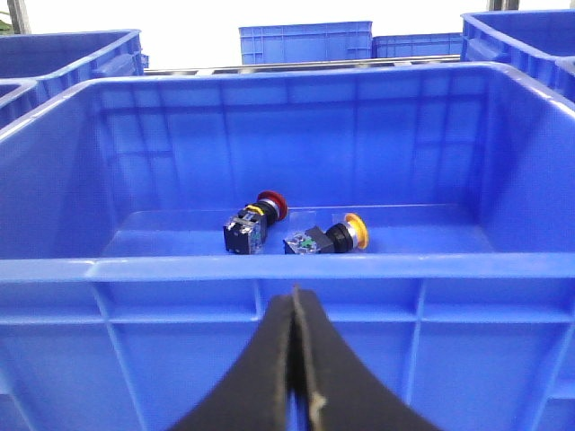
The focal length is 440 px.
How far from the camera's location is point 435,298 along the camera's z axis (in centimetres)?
19.0

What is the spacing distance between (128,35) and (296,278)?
65.2 cm

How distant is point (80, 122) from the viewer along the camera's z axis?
0.434 m

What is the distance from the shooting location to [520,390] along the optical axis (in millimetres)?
218

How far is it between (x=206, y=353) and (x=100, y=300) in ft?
0.178

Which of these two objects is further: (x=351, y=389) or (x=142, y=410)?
(x=142, y=410)

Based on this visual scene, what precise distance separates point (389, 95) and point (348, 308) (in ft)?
1.021

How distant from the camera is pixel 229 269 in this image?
0.183 metres

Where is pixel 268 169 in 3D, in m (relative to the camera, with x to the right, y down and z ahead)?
(-0.019, -0.041, 0.499)

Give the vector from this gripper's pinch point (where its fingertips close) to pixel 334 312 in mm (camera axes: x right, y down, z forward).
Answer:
(19, 15, 78)

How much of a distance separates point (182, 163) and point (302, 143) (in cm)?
13.7

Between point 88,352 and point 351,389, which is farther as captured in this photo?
point 88,352

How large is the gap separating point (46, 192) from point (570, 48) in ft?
2.630

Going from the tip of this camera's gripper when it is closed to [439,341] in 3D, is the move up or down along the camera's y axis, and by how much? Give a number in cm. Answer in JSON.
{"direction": "down", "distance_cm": 3.0}

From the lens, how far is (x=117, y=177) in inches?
19.64

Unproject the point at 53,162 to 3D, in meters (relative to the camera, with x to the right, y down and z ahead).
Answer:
(-0.200, -0.036, 0.386)

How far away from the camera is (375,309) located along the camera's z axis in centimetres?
19.3

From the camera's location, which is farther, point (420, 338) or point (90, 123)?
point (90, 123)

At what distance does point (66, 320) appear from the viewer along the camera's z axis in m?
0.196

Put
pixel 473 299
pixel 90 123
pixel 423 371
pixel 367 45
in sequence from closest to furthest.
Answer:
pixel 473 299 < pixel 423 371 < pixel 90 123 < pixel 367 45

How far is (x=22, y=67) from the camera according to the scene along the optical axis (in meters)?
0.789

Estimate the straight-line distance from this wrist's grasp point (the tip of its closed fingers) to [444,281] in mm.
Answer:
92

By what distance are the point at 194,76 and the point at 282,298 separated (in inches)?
15.48

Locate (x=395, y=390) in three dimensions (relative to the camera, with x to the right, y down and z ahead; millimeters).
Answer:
(55, 92, 221)

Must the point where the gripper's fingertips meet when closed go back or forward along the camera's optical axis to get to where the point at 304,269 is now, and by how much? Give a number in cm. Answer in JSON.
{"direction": "forward", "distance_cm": 6.5}

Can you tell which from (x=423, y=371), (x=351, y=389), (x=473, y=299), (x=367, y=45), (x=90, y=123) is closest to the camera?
(x=351, y=389)

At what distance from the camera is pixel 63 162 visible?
0.401 metres
